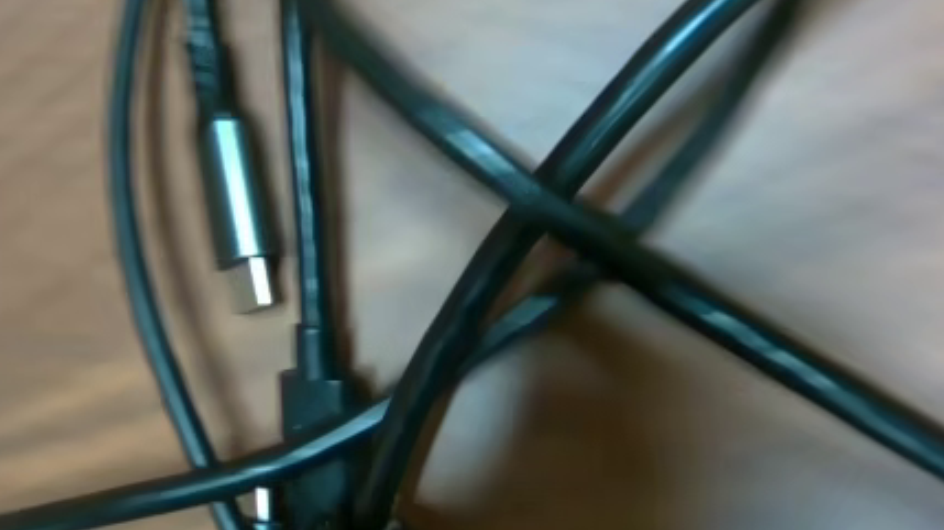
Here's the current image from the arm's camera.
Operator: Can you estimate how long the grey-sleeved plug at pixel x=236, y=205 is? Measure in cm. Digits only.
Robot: 3.0
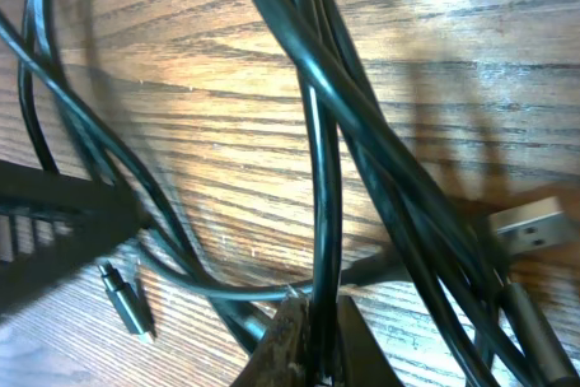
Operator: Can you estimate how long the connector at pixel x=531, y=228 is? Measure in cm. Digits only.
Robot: 1.4
